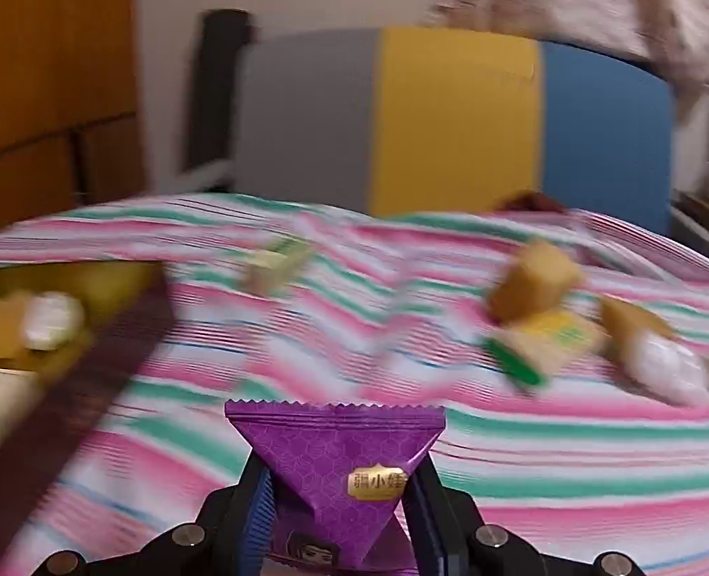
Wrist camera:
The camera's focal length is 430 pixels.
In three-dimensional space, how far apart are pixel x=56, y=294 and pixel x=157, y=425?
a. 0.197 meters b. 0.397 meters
a
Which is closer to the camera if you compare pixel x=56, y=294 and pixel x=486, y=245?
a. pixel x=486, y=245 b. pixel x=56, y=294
b
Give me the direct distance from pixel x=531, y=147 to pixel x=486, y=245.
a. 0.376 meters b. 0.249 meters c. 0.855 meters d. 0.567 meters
d
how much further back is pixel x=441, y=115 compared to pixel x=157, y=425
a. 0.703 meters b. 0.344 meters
a
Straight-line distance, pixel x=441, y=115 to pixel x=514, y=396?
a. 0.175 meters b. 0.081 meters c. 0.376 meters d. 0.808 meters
d
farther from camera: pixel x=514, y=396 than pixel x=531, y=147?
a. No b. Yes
a
